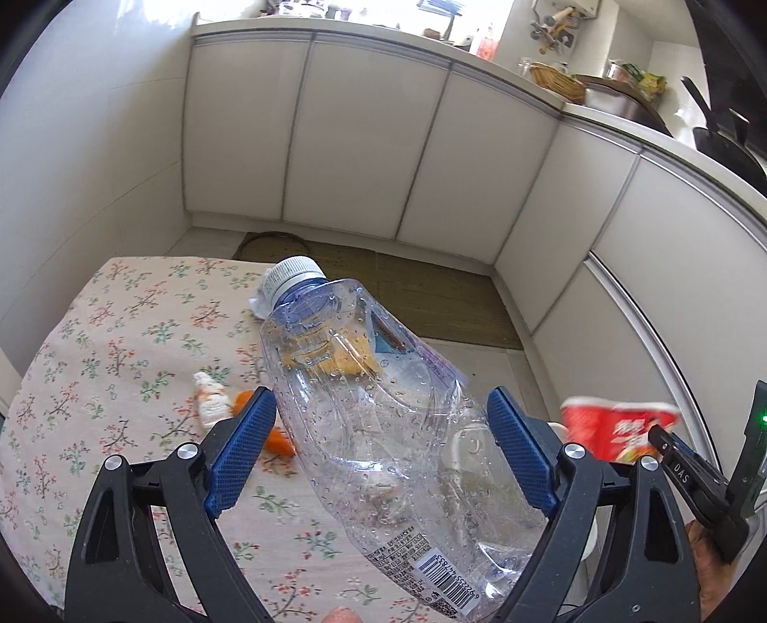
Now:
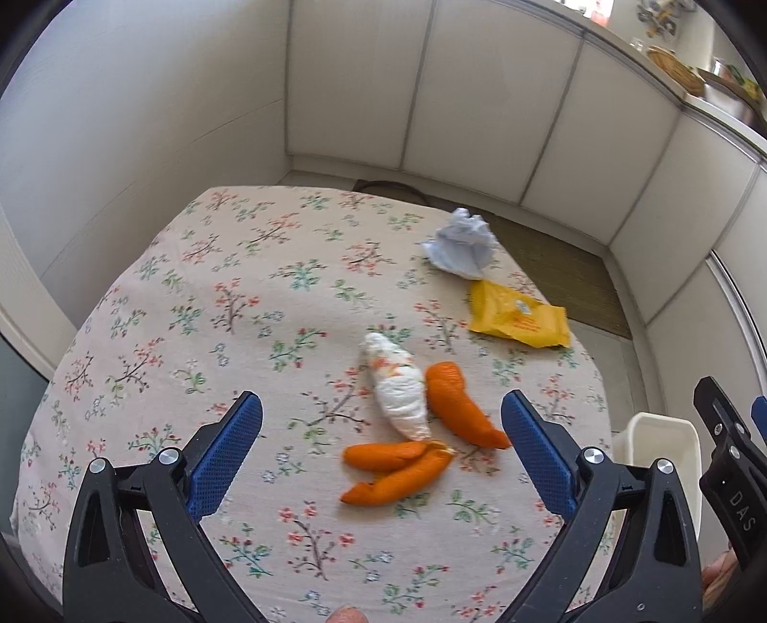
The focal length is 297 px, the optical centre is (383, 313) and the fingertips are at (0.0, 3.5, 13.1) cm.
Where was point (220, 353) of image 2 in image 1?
[111, 391]
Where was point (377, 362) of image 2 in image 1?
[198, 392]
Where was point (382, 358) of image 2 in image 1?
[201, 389]
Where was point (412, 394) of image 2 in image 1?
[218, 413]
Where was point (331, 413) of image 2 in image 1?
[175, 429]
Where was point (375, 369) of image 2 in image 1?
[197, 397]
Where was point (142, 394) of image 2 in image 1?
[66, 421]
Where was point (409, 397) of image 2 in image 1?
[216, 415]
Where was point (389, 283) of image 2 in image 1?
[221, 334]
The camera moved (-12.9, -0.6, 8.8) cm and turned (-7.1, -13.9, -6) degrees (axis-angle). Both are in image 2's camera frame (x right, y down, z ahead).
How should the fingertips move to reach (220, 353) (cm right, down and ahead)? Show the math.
Match in image 1: (111, 391)
Lens distortion: too large to triangulate
Depth ≈ 23.0 cm
Right of the camera ≈ -14.3 cm
Down from the camera ≈ 3.5 cm
Offset = (right, down, depth) − fingertips = (-14.3, 3.5, 23.0) − (0.0, 3.5, 13.1) = (-14.3, 0.0, 9.9) cm
Between the fingers? no
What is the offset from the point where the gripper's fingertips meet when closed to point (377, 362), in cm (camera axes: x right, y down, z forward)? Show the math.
Match in image 1: (198, 392)
Lens distortion: too large to triangulate
Depth ≈ 22.7 cm
Right of the camera = (x − centre x) × depth ÷ focal length = (377 − 383) × 22.7 ÷ 297 = -0.5 cm
Down from the camera = (y − centre y) × depth ÷ focal length = (362 − 313) × 22.7 ÷ 297 = 3.7 cm
Offset = (right, down, depth) − fingertips = (-0.5, 3.7, 22.7) − (0.0, 3.5, 13.1) = (-0.5, 0.2, 9.6) cm
Between the fingers? no
